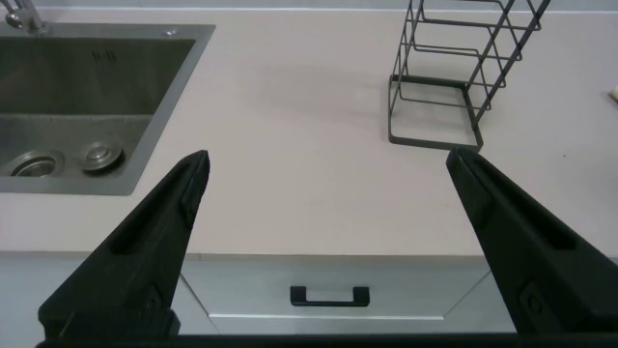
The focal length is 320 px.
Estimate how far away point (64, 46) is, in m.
0.619
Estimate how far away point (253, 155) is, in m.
0.402
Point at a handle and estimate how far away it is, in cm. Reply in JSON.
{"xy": [299, 301], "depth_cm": 41.3}
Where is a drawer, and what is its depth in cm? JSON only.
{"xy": [419, 285], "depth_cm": 40.8}
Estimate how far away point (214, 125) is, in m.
0.438
